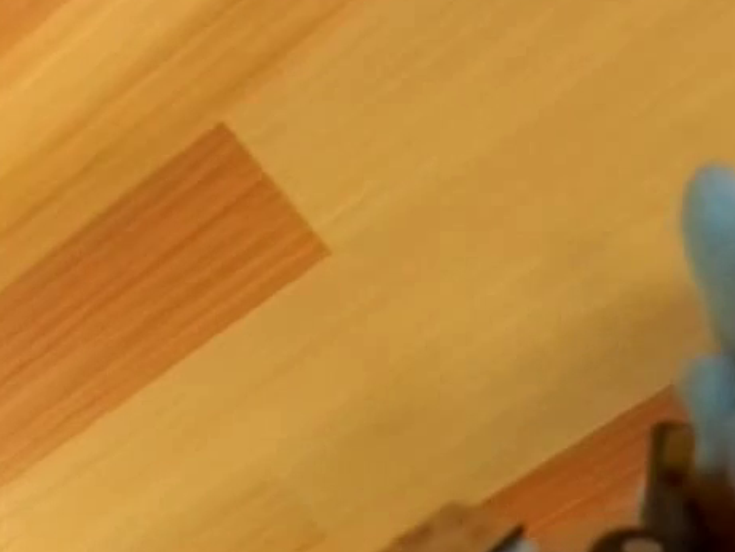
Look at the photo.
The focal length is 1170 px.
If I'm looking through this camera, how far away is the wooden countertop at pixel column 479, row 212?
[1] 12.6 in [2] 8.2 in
[2] 8.2 in
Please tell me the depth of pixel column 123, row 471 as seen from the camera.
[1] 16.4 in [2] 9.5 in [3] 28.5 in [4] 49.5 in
[2] 9.5 in
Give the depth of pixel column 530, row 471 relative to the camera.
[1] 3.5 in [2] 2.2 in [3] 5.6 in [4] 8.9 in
[4] 8.9 in
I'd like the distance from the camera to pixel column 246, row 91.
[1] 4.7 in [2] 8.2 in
[2] 8.2 in
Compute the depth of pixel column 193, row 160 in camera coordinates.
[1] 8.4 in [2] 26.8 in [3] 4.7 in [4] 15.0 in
[1] 8.4 in
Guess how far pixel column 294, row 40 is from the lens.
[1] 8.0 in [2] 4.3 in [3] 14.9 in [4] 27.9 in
[1] 8.0 in
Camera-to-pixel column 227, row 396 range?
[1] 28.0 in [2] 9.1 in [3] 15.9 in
[2] 9.1 in
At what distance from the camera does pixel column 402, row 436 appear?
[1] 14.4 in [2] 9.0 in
[2] 9.0 in
